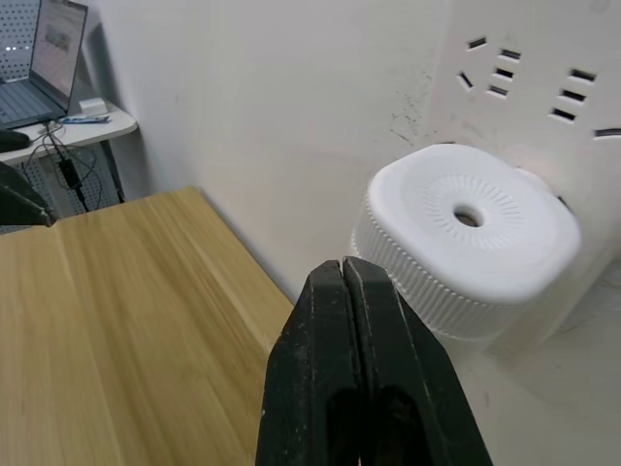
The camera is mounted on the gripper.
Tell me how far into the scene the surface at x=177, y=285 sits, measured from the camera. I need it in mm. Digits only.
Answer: 430
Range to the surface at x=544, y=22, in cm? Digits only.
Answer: 12.3
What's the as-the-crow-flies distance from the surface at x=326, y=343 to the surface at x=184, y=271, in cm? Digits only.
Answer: 41.4
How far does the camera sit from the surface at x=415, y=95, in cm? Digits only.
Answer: 20.8
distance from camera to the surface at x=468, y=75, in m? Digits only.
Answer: 0.149
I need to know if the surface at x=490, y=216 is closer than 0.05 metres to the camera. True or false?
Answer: False.
